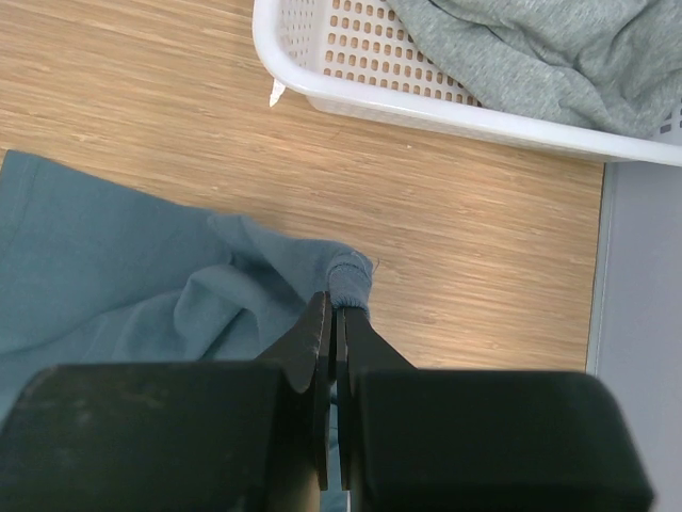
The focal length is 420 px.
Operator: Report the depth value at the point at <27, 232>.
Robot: Looks like 29.6 cm.
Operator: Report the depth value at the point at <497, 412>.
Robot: Looks like 3.3 cm.
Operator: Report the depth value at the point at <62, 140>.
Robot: Looks like 30.5 cm.
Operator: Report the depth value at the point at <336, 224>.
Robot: Looks like 33.2 cm.
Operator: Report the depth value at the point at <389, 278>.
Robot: Looks like 33.5 cm.
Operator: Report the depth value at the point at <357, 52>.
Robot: Looks like 34.3 cm.
